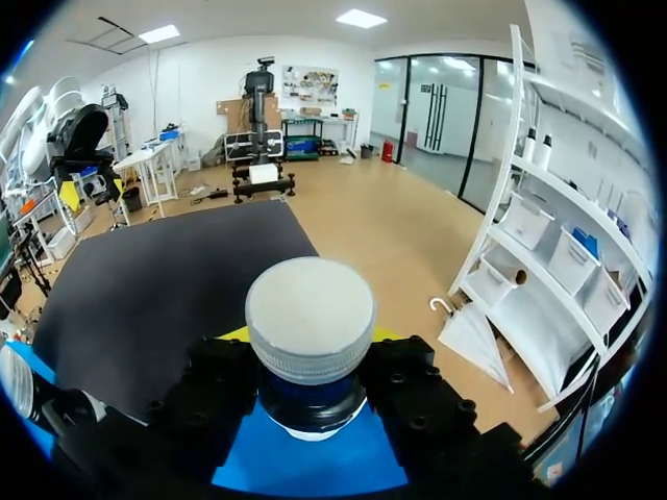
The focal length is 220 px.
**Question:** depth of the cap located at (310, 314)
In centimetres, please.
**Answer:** 6.7

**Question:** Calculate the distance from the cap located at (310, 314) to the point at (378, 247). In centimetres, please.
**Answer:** 176.1

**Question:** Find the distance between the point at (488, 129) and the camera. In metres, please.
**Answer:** 2.047

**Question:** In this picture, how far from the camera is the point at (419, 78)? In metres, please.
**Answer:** 2.784

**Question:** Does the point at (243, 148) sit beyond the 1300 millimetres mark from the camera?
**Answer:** yes

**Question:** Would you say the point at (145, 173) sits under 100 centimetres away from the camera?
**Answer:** no

